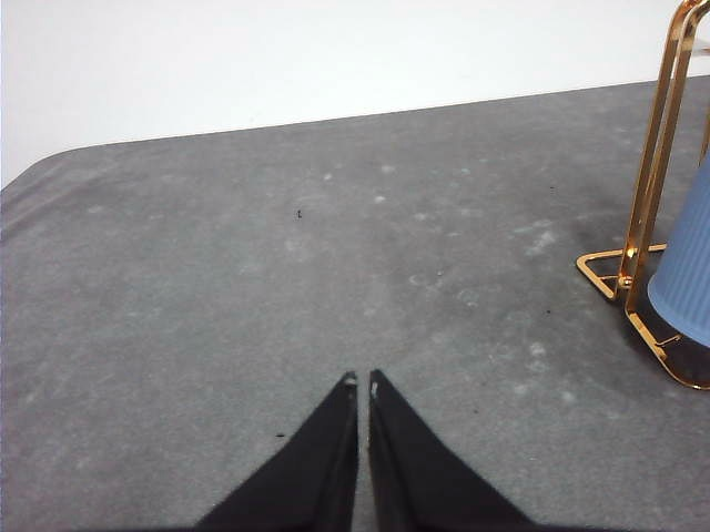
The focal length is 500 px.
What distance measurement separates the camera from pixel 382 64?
2.186ft

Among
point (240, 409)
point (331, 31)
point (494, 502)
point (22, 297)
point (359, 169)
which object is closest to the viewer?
point (494, 502)

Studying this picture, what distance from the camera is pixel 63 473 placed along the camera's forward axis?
0.821 ft

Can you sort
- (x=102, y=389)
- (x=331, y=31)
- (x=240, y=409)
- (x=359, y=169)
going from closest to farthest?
(x=240, y=409) → (x=102, y=389) → (x=359, y=169) → (x=331, y=31)

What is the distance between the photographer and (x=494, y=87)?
69.8 cm

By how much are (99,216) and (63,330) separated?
0.184 meters

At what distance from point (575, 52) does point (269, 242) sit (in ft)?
1.710

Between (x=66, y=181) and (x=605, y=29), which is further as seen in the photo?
(x=605, y=29)

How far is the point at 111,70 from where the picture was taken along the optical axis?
0.640 metres

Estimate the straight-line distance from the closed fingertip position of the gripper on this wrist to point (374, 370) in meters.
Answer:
0.170

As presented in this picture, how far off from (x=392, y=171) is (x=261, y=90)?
0.254 metres

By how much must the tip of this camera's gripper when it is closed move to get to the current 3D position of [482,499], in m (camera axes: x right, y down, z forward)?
(0.016, 0.004, -0.051)

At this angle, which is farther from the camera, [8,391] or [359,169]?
[359,169]

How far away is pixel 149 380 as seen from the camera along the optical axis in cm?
30.0

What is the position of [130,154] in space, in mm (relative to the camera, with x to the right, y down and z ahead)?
(-298, -143, 647)

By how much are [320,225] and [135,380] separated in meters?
0.201

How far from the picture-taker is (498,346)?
0.298 metres

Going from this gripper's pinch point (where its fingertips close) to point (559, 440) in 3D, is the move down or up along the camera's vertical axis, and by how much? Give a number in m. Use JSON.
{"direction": "down", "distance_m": 0.053}

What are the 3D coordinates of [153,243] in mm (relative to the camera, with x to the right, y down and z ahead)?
(-184, -20, 443)

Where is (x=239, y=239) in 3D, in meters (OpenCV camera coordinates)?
(-0.107, -0.023, 0.434)

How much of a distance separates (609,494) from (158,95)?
2.177ft

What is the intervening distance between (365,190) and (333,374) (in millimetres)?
248

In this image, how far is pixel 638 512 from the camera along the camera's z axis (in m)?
0.209

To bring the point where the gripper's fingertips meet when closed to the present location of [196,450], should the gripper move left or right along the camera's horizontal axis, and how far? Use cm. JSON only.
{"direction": "left", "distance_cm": 8.5}

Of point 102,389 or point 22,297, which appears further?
point 22,297

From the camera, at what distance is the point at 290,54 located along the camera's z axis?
64.9 centimetres

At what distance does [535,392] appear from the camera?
0.876 ft
